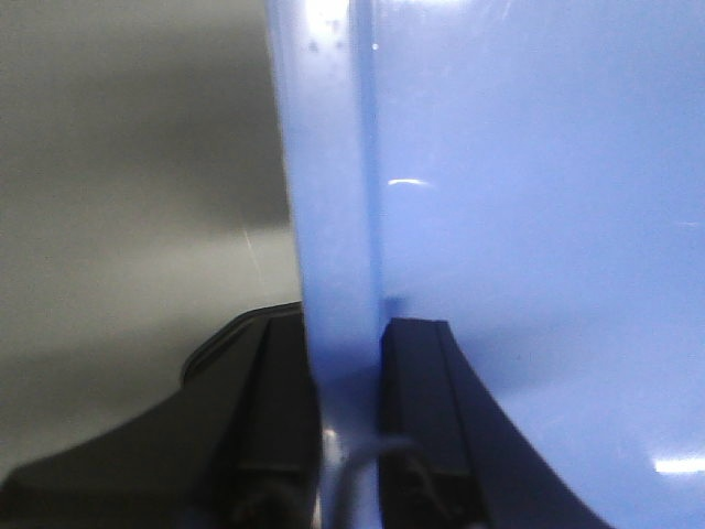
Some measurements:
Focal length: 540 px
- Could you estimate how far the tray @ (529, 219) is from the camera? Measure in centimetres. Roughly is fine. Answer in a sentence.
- The tray @ (529, 219) has a depth from the camera of 13 centimetres.
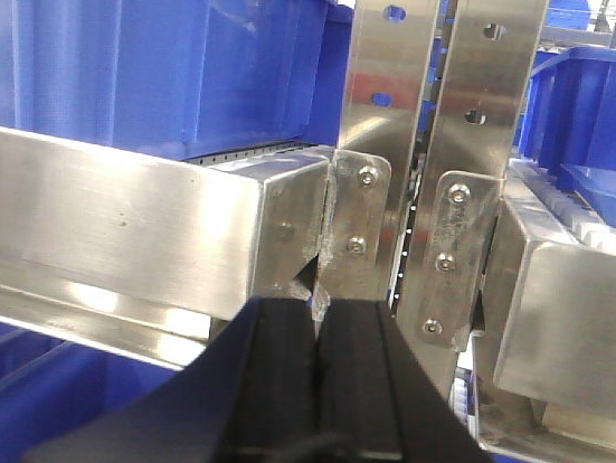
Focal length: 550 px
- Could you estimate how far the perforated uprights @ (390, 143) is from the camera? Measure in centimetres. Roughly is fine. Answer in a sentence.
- The perforated uprights @ (390, 143) has a depth from the camera of 35 centimetres.
